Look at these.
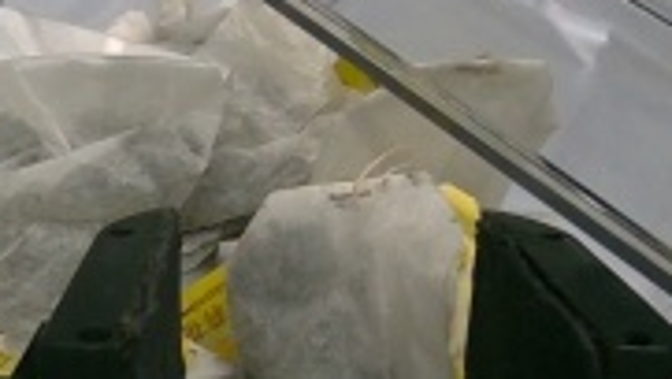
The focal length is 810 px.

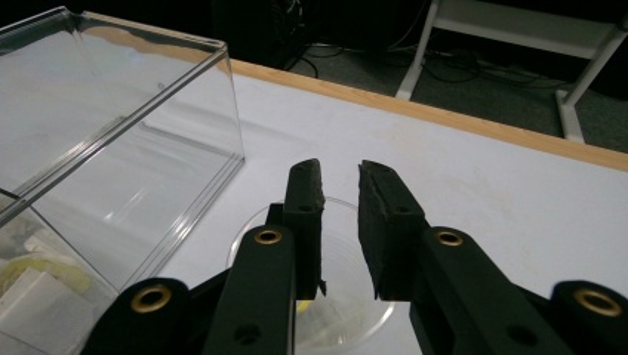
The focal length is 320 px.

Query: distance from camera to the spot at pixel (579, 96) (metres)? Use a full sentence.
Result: Relative to the camera, the spot at pixel (579, 96) sits at a depth of 1.550 m.
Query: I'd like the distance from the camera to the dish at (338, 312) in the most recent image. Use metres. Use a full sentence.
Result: The dish at (338, 312) in the most recent image appears at a camera distance of 0.210 m.
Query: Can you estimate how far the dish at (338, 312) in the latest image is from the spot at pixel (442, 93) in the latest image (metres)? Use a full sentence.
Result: The dish at (338, 312) in the latest image lies at a distance from the spot at pixel (442, 93) in the latest image of about 1.657 m.
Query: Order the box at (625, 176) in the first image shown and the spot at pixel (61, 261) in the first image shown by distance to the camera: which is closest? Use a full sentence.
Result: The box at (625, 176) in the first image shown and the spot at pixel (61, 261) in the first image shown differ in depth, and the closer of them is the spot at pixel (61, 261) in the first image shown.
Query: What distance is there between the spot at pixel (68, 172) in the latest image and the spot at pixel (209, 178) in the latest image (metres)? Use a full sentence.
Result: A straight line from the spot at pixel (68, 172) in the latest image to the spot at pixel (209, 178) in the latest image would be 0.119 m long.
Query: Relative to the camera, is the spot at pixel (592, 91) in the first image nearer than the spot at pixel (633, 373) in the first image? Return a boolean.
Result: False
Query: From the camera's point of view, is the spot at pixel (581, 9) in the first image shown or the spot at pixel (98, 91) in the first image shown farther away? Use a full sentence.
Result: Between the spot at pixel (98, 91) in the first image shown and the spot at pixel (581, 9) in the first image shown, the more distant from the lens is the spot at pixel (581, 9) in the first image shown.
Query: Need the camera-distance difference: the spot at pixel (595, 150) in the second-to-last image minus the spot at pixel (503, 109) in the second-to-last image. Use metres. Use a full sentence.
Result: The front-to-back separation from the spot at pixel (503, 109) in the second-to-last image back to the spot at pixel (595, 150) in the second-to-last image is 0.119 m.
